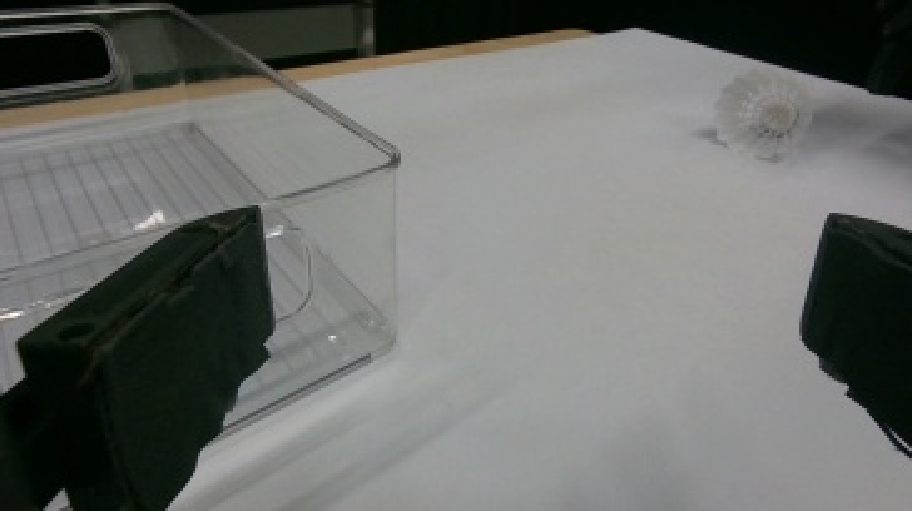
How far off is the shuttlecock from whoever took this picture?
I'd say 39.6 centimetres.
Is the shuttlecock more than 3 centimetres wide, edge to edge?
yes
